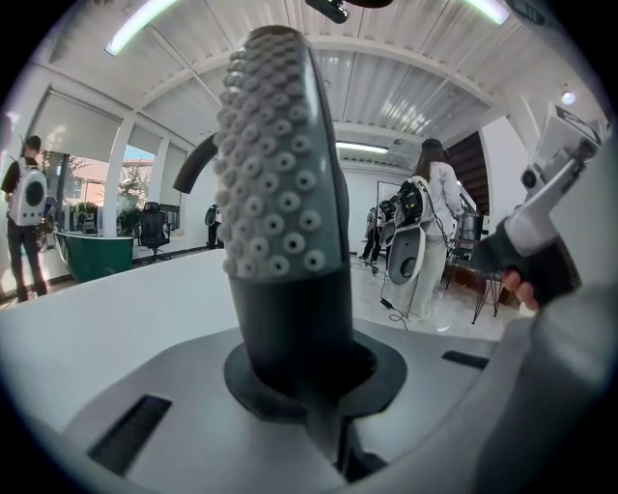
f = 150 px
(1) The point at (398, 319) closer than 90 cm to the lens? True or false?
Solution: false
(2) I need to know which is nearer the camera, the point at (406, 134) or the point at (434, 308). Answer in a sentence.
Solution: Comparing how far the point at (406, 134) and the point at (434, 308) are from the camera, the nearer is the point at (434, 308).
(3) So is the point at (395, 146) further from the camera than 500 cm, would you say? True or false?
Solution: false
(4) From the camera's point of view, how much farther is the point at (202, 205) than the point at (382, 188)? Answer in a sentence.
Solution: The depth gap between the point at (382, 188) and the farther point at (202, 205) is 98 cm.
(5) Quick one: depth of the point at (345, 170)? Answer in a sentence.
Solution: The range from the camera to the point at (345, 170) is 372 cm.
